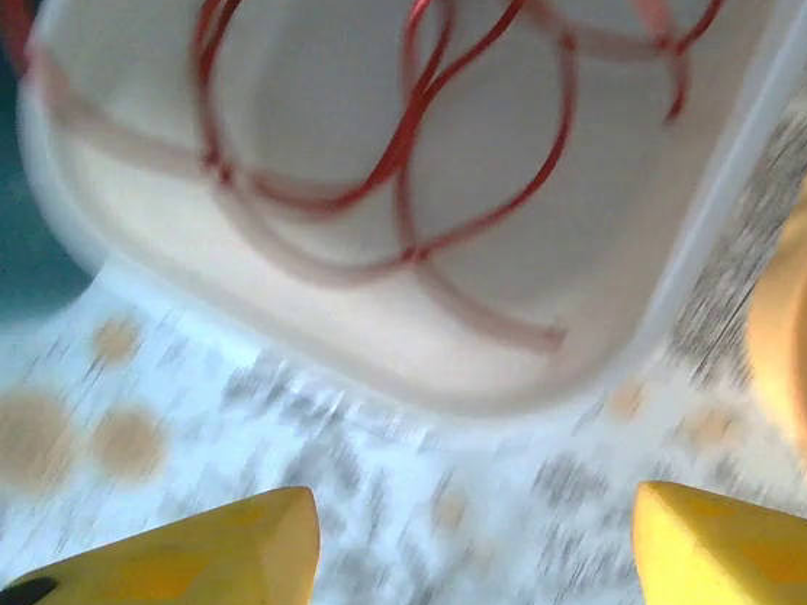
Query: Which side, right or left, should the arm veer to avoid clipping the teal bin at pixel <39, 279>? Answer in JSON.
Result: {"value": "right"}
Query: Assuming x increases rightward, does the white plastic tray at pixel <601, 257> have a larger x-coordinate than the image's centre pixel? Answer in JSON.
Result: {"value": "yes"}
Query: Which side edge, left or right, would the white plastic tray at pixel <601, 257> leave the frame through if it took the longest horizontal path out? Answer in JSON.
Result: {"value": "left"}
